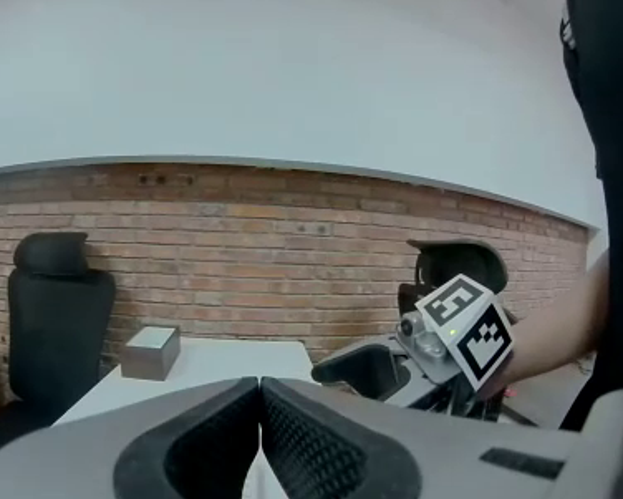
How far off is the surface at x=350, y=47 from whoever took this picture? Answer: Around 91.3 centimeters.
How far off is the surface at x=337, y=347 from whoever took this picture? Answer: Around 106.4 centimeters.
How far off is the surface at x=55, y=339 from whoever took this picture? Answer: Around 59.1 centimeters.
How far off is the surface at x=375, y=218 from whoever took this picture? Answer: Around 109.8 centimeters.
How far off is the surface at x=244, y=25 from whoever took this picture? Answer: Around 78.7 centimeters.
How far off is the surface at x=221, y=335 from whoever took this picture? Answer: Around 92.5 centimeters.
